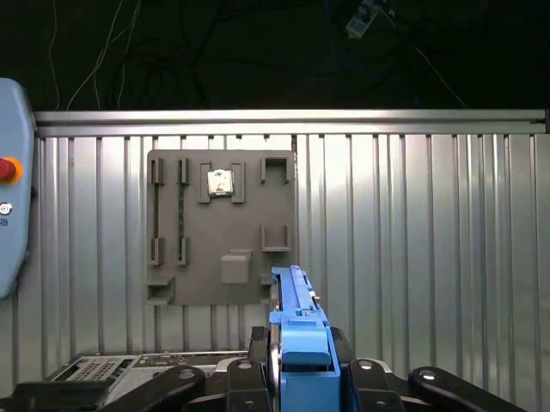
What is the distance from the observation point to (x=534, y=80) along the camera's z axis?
137.5 cm

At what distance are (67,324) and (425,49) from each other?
4.902 ft

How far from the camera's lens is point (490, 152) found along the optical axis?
504 millimetres

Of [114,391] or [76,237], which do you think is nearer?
[114,391]

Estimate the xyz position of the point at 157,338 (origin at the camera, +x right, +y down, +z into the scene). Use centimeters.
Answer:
(-16.7, 18.3, 48.2)

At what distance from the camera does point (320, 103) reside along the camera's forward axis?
133.9cm

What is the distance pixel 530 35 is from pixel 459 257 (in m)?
1.402

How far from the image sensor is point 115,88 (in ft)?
4.332

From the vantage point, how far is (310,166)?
494 millimetres

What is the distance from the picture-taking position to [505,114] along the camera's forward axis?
0.505m

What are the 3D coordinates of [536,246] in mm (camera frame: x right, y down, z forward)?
(394, 55, 506)

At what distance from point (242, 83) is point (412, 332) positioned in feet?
3.670

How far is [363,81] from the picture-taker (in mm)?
1345

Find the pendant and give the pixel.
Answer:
(10, 215)

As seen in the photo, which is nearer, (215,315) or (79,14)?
(215,315)

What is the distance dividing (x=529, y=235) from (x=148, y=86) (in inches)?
51.52

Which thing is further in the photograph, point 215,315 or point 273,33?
point 273,33

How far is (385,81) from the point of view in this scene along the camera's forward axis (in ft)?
4.424
